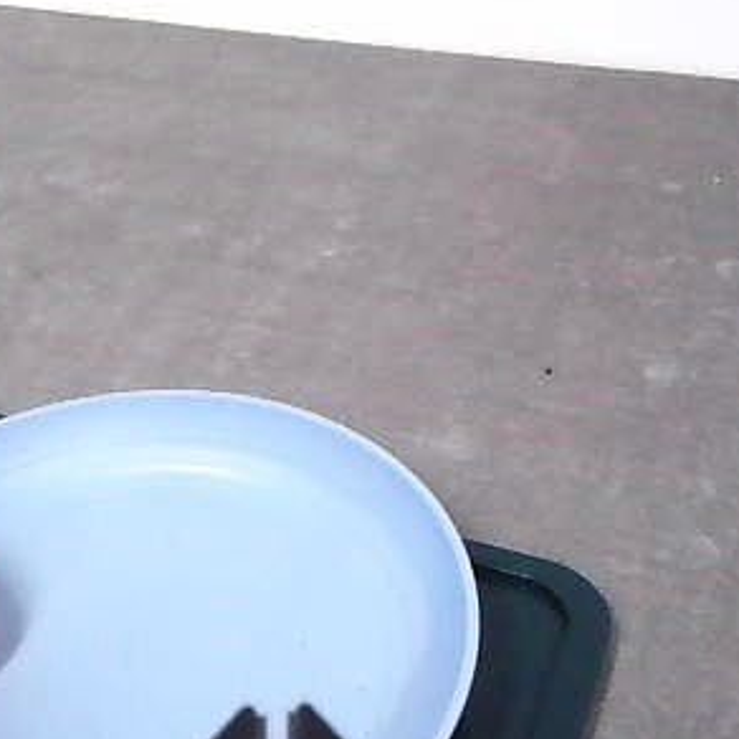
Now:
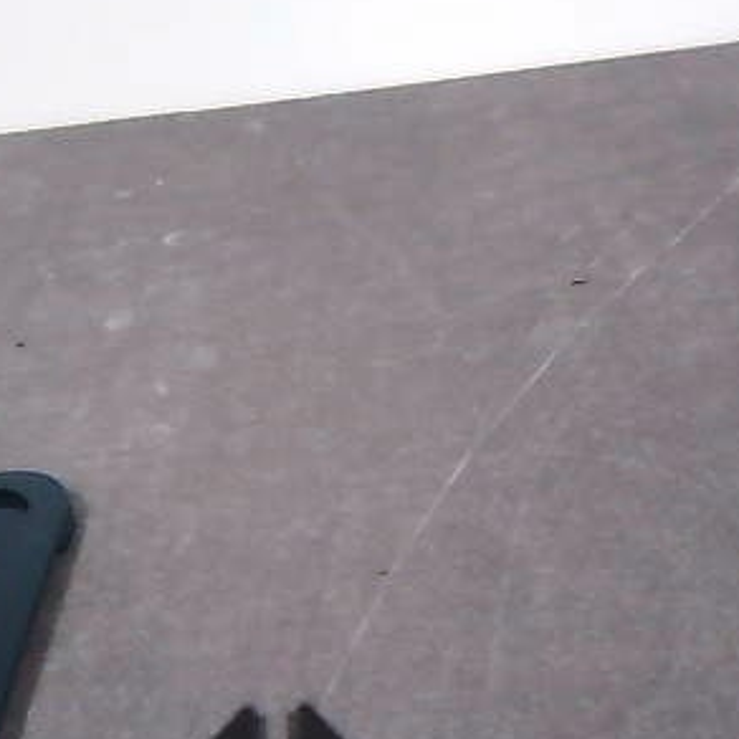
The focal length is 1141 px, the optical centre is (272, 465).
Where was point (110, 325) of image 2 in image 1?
[650, 374]
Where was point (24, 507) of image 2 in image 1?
[561, 615]
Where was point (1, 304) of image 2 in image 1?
[529, 308]
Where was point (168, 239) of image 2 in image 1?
[721, 268]
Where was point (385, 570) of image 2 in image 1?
out of view
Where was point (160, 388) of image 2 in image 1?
[707, 485]
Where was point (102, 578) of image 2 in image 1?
[636, 733]
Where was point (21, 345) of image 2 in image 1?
[551, 373]
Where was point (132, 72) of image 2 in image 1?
[706, 26]
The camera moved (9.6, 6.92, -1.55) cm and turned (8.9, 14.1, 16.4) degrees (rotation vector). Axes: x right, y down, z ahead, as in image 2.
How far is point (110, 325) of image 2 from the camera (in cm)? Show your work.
In image 1: (650, 374)
Lens distortion: small
Without the rotation = (650, 374) rotated by (-8.9, -14.1, -16.4) degrees = (344, 491)
Parallax in x = 344 - 110 = 234 px
Pixels from centre = 344 - 272 = 72 px
Depth = (focal length * move right - pixels from centre * move ahead) / parallax = (1141 * 9.6 - 72 * (-1.55)) / 234 = (10953.6 - (-111.6)) / 234 = 11065.2 / 234 = 47.3 cm
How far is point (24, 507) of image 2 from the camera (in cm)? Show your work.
In image 1: (561, 615)
Lens distortion: small
Without the rotation = (561, 615) rotated by (-8.9, -14.1, -16.4) degrees = (337, 742)
Parallax in x = 337 - 24 = 313 px
Pixels from centre = 337 - 272 = 65 px
Depth = (focal length * move right - pixels from centre * move ahead) / parallax = (1141 * 9.6 - 65 * (-1.55)) / 313 = (10953.6 - (-100.75)) / 313 = 11054.35 / 313 = 35.3 cm
